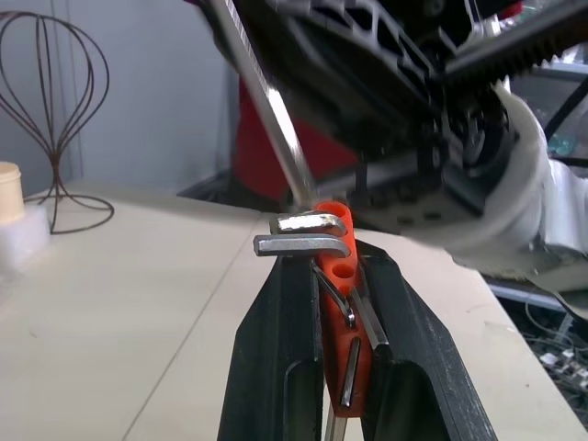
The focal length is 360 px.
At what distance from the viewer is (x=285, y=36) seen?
0.077 meters

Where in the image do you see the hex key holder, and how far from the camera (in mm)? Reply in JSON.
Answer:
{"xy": [334, 318], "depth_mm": 72}

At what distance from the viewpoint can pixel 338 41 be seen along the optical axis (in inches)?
3.20

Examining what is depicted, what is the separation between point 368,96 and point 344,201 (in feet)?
0.117

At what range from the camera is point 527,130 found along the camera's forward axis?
0.129 meters

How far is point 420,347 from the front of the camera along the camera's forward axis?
0.062m

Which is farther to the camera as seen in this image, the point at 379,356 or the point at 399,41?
the point at 399,41

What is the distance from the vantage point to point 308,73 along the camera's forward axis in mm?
85

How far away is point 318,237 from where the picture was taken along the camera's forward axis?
0.078 metres

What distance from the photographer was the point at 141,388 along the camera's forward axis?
11.93 inches

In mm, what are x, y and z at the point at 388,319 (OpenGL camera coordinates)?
(17, -18, -66)

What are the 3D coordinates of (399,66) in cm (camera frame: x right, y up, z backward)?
(2.7, 4.0, -9.2)

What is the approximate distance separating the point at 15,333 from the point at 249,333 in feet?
1.269

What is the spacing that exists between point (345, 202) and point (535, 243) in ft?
0.328

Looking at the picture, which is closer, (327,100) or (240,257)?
(327,100)

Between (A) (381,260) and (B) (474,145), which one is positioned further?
(B) (474,145)

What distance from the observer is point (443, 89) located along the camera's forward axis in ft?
0.341
